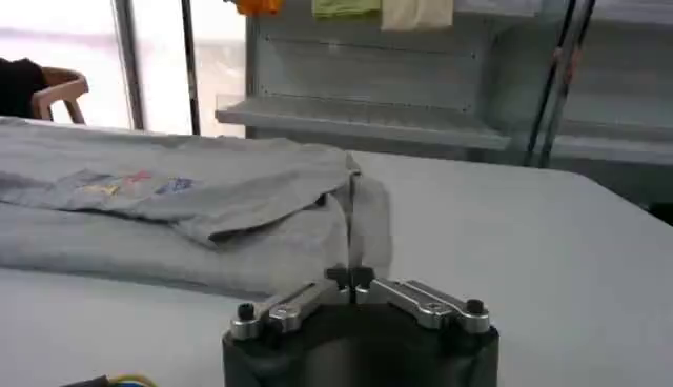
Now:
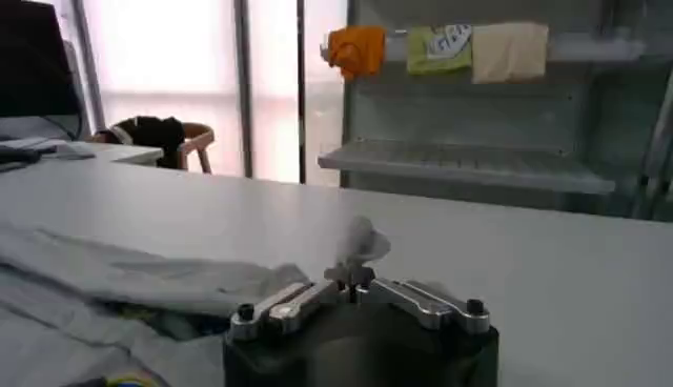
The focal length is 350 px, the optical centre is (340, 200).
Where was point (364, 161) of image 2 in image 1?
[267, 114]
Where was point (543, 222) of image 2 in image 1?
[447, 173]
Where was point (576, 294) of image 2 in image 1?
[481, 249]
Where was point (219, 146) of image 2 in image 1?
[95, 95]
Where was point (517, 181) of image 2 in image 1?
[424, 137]
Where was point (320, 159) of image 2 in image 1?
[218, 112]
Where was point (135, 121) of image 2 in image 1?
out of view
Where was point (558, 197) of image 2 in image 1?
[461, 154]
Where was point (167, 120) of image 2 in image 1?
[20, 62]
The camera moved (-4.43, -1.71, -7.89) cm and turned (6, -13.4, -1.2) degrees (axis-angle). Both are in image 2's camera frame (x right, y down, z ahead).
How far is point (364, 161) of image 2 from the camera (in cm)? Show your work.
Same point in image 1: (267, 114)
Lens distortion: small
With the camera's turn undone = (267, 114) rotated by (-6, 13.4, 1.2) degrees = (352, 153)
Disparity in x = 352 − 364 = -12 px
Pixels from centre = 352 − 340 = 12 px
Depth = (focal length × move right − pixels from centre × move ahead) ÷ disparity = (350 × (-4.43) − 12 × (-7.89)) ÷ (-12) = (-1550.5 − (-94.68)) ÷ (-12) = -1455.82 ÷ (-12) = 121.3 cm
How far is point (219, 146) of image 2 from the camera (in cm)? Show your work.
Same point in image 1: (95, 95)
Lens distortion: small
With the camera's turn undone = (95, 95) rotated by (-6, 13.4, 1.2) degrees = (207, 140)
Disparity in x = 207 − 219 = -12 px
Pixels from centre = 207 − 340 = -133 px
Depth = (focal length × move right − pixels from centre × move ahead) ÷ disparity = (350 × (-4.43) − (-133) × (-7.89)) ÷ (-12) = (-1550.5 − 1049.37) ÷ (-12) = -2599.87 ÷ (-12) = 216.7 cm
